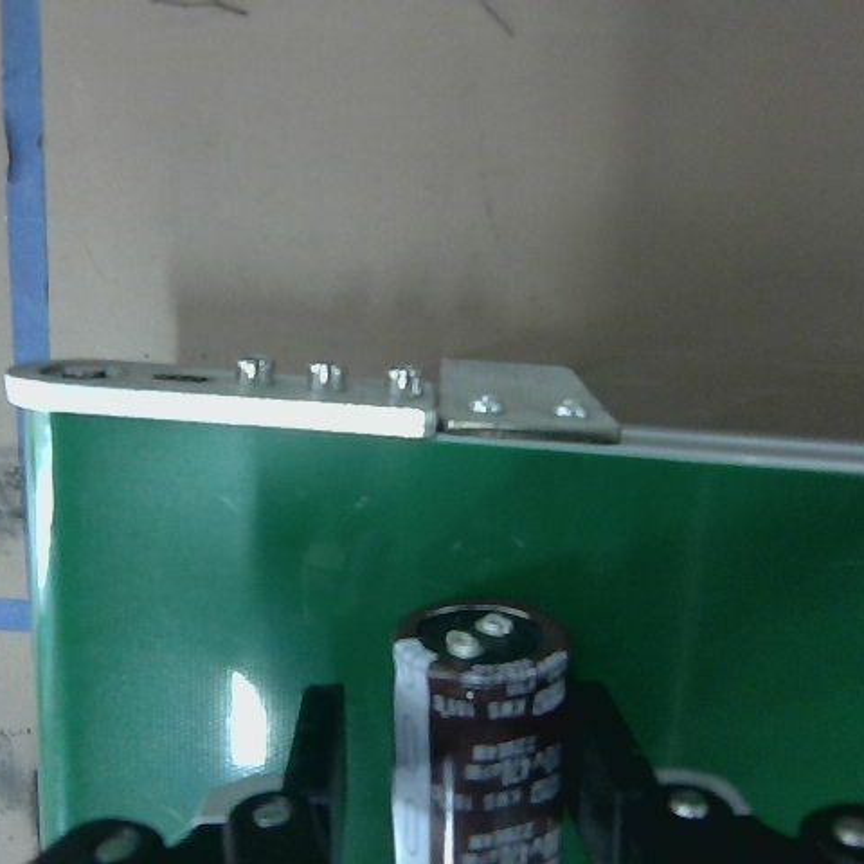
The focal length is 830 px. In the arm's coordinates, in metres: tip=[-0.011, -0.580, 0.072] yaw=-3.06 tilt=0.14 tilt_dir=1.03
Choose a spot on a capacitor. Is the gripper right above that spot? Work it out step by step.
Capacitor: pixel (479, 666)
Where the gripper would land: (451, 733)
Gap right in the image ~ 0.005 m
Gap up in the image ~ 0.025 m
Image right, in the arm's axes = (cos(yaw), sin(yaw)) = (cos(-3.06), sin(-3.06)) = (-0.997, -0.082)
Image up, in the arm's axes = (-sin(yaw), cos(yaw)) = (0.082, -0.997)
Move = gap right * image right + gap up * image up = 0.005 * (-0.997, -0.082) + 0.025 * (0.082, -0.997) = (-0.003, -0.025) m
Goal = tip + move = (-0.011, -0.580) + (-0.003, -0.025) = (-0.014, -0.605) m
Length of the move = sqrt((-0.003)**2 + (-0.025)**2) = 0.025 m
Lined up (within 0.02 m)? 0.025 >= 0.02, so no
